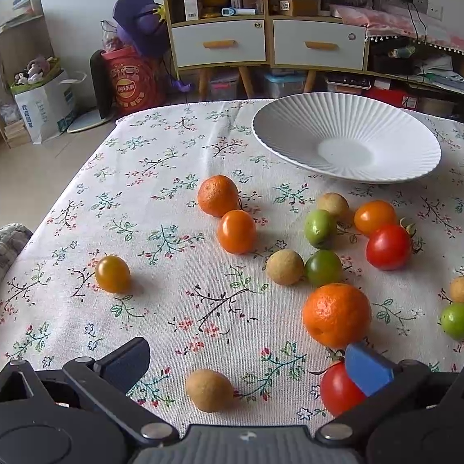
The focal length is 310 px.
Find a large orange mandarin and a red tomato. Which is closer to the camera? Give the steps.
Large orange mandarin: pixel (337, 314), depth ≈ 16.7 cm
Red tomato: pixel (389, 244), depth ≈ 20.4 cm
Compare the depths: 16.7 < 20.4
Answer: large orange mandarin
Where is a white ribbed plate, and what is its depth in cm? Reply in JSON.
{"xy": [339, 135], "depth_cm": 33.5}
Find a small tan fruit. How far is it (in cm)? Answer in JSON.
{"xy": [210, 390], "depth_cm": 15.8}
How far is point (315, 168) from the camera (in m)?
0.236
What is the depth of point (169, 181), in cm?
31.1
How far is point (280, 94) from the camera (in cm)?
112.7
